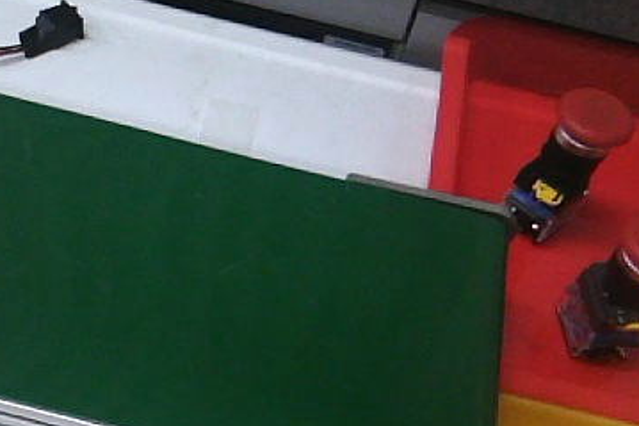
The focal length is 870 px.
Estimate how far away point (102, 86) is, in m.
0.515
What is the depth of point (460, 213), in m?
0.397
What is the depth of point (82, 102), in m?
0.508
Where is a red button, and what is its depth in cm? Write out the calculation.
Location: (598, 120)
Edges: (560, 106), (632, 131)
Apparent span = √((632 − 560)² + (131 − 106)²) = 76 px
True span ≈ 3.5 cm
Depth = focal length × true span ÷ apparent span = 870 × 3.5 ÷ 76 = 40.1 cm
